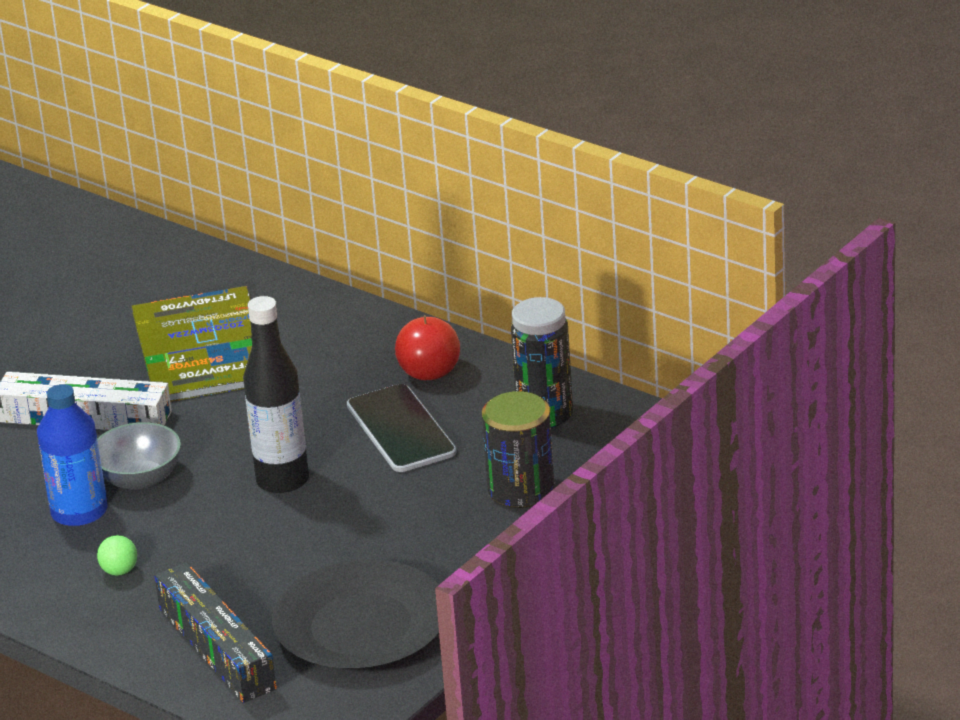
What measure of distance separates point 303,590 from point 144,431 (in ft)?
1.148

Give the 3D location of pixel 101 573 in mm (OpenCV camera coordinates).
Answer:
(-410, 231, 3587)

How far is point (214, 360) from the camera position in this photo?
390.6 cm

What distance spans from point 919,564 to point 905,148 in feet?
3.751

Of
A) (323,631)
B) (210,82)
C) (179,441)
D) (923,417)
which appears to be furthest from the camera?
(923,417)

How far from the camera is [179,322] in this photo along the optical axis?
3981mm

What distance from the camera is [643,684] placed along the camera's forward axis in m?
3.321

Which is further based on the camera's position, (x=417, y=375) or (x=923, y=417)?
(x=923, y=417)

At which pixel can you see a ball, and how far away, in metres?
(117, 555), 3.555 metres

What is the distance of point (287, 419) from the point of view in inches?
143.40

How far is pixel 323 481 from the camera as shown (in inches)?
145.85

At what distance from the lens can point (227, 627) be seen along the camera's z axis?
3417 mm

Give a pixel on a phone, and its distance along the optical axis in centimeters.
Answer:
(401, 428), 376.8 centimeters

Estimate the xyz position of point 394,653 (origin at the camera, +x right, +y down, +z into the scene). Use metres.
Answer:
(-0.088, 0.303, 3.417)

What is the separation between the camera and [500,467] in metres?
3.610

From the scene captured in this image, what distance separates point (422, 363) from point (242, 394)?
217mm

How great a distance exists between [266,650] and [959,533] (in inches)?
59.25

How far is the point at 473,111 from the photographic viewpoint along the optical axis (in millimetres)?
3858

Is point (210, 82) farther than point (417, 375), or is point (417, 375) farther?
point (210, 82)
